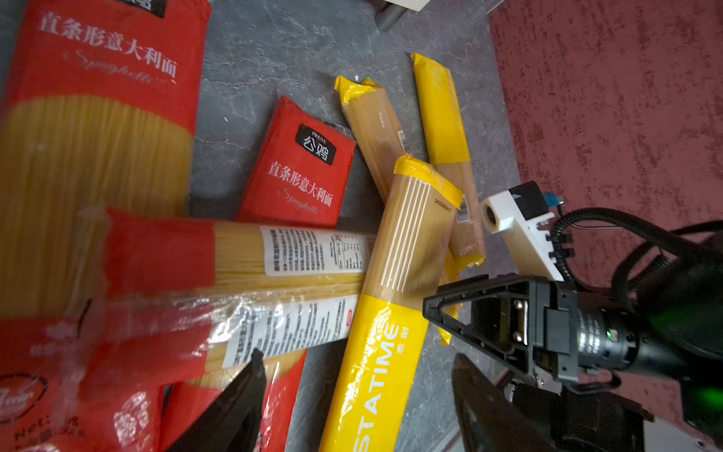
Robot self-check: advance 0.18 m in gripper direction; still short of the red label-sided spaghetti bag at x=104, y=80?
No.
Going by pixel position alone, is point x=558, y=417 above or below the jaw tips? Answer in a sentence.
In the frame, point x=558, y=417 is below the jaw tips.
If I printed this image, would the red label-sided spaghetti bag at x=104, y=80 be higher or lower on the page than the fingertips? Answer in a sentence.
The red label-sided spaghetti bag at x=104, y=80 is higher in the image.
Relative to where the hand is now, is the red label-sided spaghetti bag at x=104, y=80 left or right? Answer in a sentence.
The side of the gripper that the red label-sided spaghetti bag at x=104, y=80 is on is the left.
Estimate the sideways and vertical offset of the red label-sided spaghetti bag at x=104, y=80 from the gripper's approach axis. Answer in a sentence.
To center the red label-sided spaghetti bag at x=104, y=80 on the tool axis, the gripper moves 0.145 m left and 0.091 m up.
